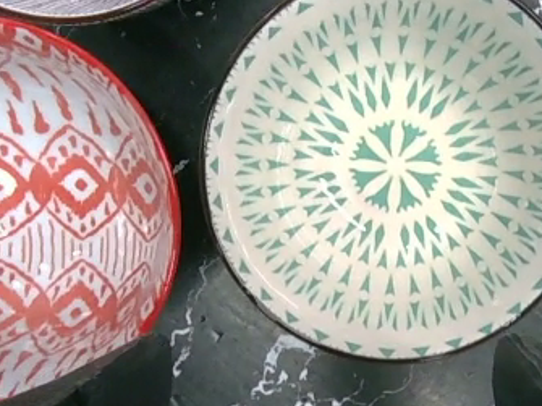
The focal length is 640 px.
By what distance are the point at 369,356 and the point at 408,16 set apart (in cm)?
10.4

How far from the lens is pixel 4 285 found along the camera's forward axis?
252 millimetres

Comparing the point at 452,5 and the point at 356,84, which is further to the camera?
the point at 356,84

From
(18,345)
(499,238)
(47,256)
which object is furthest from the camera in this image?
(47,256)

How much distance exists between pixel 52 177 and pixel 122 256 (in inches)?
1.55

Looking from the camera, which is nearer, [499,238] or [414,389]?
[499,238]

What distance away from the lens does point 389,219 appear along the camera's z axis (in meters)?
0.233

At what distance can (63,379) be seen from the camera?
0.367ft

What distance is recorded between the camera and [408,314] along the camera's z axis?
0.206 metres

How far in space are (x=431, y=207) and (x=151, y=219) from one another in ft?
0.333

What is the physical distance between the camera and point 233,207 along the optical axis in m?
0.199

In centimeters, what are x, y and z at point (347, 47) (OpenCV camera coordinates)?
(2.5, -5.0, 21.1)

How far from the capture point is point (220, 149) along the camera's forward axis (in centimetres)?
19.5

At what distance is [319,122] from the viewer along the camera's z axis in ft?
0.752

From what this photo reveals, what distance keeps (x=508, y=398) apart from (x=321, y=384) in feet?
0.444

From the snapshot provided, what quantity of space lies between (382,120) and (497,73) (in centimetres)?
4.5

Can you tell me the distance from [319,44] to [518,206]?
0.084 meters

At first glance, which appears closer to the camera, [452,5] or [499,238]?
[452,5]

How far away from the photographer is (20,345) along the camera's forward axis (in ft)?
0.768

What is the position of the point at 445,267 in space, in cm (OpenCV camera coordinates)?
(6.2, 2.3, 22.0)

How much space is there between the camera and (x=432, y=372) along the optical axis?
247 millimetres

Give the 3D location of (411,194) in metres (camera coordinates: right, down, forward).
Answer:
(0.052, -0.003, 0.232)

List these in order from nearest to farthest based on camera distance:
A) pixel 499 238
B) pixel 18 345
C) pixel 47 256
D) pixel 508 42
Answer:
pixel 508 42
pixel 499 238
pixel 18 345
pixel 47 256
